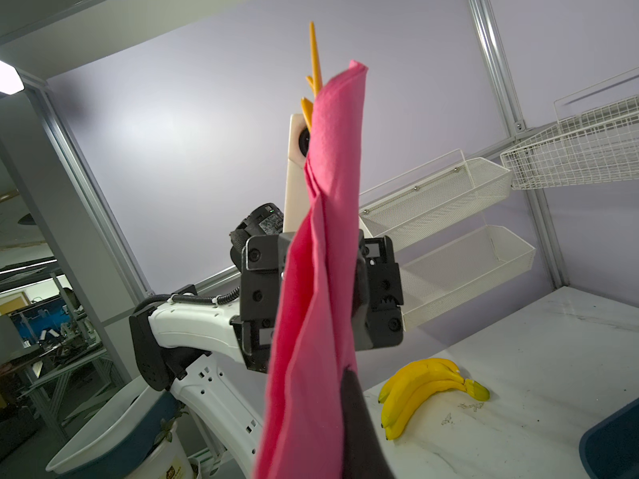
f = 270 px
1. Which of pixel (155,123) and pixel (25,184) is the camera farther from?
pixel (25,184)
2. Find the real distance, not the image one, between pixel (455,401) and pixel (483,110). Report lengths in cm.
65.7 cm
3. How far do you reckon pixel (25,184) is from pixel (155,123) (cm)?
51.9 cm
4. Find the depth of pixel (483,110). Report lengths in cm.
67.3 cm
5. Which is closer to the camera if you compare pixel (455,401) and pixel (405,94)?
pixel (455,401)
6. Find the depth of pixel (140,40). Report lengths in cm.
62.3 cm
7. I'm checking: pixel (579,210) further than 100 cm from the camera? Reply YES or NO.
NO
